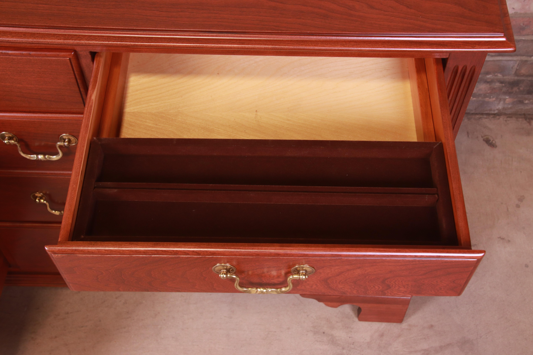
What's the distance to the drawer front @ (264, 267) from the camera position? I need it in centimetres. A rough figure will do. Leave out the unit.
76

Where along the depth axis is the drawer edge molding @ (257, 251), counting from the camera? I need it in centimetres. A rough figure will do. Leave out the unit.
73

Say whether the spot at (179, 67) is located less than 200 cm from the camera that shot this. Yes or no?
yes

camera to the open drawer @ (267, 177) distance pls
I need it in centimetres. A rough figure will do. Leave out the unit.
83

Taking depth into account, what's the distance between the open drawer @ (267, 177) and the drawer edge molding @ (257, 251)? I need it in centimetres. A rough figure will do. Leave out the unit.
14

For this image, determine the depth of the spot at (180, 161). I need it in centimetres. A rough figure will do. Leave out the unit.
85

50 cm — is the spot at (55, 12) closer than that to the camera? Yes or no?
no

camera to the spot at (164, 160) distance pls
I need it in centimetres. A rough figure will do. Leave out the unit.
85

